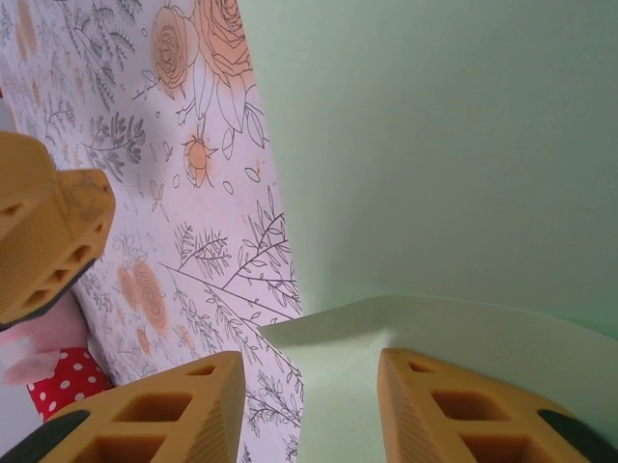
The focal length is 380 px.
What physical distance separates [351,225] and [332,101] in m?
0.029

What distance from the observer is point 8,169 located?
0.328 ft

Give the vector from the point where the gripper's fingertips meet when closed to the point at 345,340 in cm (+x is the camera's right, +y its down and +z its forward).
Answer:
(0.8, -0.7, 0.2)

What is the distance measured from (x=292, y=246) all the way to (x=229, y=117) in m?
0.045

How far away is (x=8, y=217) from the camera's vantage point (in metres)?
0.102

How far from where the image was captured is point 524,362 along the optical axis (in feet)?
0.223

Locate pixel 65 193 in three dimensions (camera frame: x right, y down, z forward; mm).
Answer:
(-82, -13, 127)

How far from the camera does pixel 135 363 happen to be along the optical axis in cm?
29.5

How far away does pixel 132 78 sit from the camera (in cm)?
16.1

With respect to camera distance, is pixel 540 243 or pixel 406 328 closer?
pixel 540 243

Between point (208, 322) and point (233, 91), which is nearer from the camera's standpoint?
point (233, 91)

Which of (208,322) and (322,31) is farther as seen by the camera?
(208,322)

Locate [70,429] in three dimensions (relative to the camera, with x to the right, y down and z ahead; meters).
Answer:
(-0.038, 0.031, 0.060)

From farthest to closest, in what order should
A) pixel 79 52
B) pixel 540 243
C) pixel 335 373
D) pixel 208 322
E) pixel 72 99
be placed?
pixel 72 99 > pixel 79 52 > pixel 208 322 > pixel 335 373 > pixel 540 243

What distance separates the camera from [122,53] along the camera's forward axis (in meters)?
0.163

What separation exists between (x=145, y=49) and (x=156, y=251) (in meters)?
0.095

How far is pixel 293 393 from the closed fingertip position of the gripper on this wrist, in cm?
4.4

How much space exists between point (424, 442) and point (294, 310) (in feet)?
0.204

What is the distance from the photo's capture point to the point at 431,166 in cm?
7.2

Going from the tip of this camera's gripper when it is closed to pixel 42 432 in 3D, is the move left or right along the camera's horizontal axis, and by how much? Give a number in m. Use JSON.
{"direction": "left", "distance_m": 0.042}

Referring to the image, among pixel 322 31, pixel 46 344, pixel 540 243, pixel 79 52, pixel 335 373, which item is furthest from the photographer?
pixel 46 344

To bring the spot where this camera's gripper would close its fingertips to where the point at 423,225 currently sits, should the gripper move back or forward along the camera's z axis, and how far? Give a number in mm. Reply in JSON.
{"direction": "back", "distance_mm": 17}

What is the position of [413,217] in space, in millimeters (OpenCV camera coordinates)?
(21, -3, 78)

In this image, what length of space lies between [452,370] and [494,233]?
31mm

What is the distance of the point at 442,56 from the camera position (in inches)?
2.57

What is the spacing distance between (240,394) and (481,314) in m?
0.057

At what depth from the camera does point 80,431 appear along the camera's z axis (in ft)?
0.194
